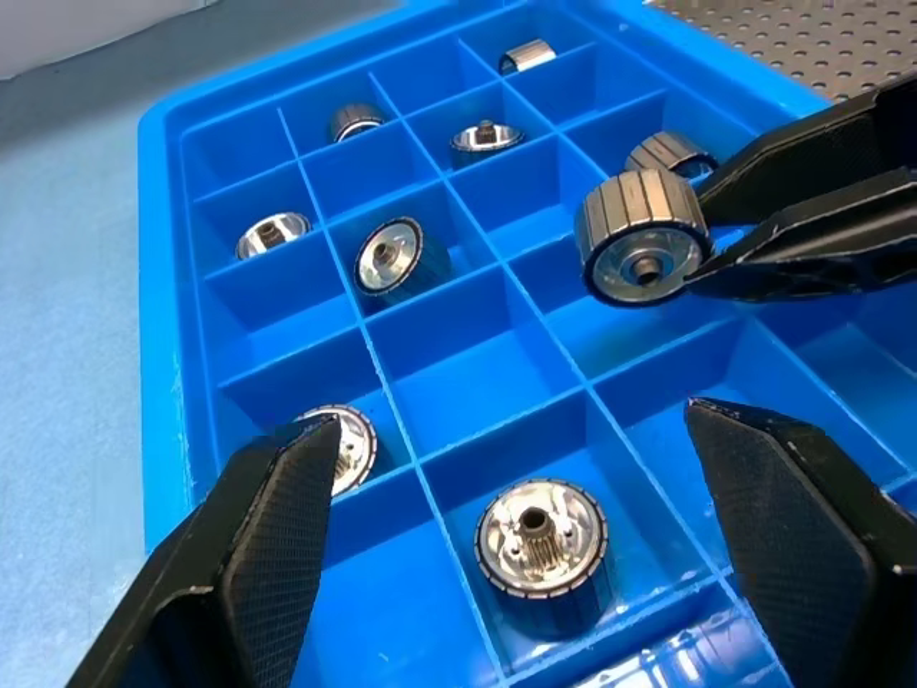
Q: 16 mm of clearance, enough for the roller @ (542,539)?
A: No
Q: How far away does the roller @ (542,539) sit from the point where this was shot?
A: About 0.146 m
